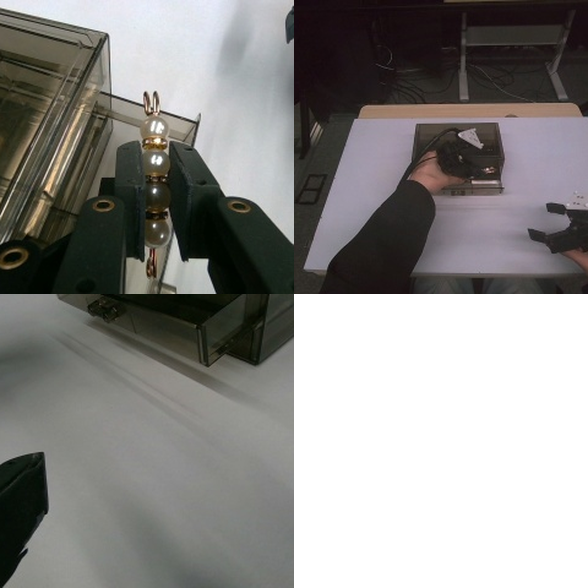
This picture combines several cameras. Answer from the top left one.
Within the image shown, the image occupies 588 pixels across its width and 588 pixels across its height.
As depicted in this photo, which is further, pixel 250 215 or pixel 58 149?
pixel 58 149

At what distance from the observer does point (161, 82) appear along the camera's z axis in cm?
25.5

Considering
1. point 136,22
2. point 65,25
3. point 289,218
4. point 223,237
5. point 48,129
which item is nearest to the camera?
point 223,237

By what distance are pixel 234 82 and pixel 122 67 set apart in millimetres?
109

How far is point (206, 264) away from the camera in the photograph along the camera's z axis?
0.195m

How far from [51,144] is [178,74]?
0.182 meters

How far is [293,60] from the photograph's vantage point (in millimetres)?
282

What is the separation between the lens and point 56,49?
14.1cm

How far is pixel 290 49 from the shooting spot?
0.946 feet

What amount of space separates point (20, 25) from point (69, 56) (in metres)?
0.029

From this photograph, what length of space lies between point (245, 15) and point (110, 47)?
0.157m

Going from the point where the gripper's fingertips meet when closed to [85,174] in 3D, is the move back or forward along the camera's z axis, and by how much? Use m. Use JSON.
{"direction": "forward", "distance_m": 0.089}

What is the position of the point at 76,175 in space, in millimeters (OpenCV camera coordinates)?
(-54, 22, 199)

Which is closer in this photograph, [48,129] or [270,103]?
[48,129]

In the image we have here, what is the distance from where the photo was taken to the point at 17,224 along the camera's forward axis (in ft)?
0.313

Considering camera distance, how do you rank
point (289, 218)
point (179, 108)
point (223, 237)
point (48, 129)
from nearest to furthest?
1. point (223, 237)
2. point (48, 129)
3. point (289, 218)
4. point (179, 108)

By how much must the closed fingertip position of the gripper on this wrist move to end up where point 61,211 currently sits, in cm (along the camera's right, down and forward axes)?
(-6.5, 4.0, 7.7)

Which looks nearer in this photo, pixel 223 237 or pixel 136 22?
pixel 223 237

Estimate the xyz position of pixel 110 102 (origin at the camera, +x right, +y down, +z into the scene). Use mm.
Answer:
(-23, -29, 170)

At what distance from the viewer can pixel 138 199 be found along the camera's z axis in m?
0.076

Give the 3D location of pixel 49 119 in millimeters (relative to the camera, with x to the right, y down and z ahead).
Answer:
(-42, -12, 111)

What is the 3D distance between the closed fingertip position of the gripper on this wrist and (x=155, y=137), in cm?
2.3

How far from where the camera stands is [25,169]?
101mm

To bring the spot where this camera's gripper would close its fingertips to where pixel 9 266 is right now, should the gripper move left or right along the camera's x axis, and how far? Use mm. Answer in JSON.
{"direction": "left", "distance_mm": 31}

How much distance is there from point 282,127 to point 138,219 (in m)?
0.216

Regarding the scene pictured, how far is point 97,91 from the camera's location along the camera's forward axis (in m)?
0.150

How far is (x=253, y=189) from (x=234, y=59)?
13.4 cm
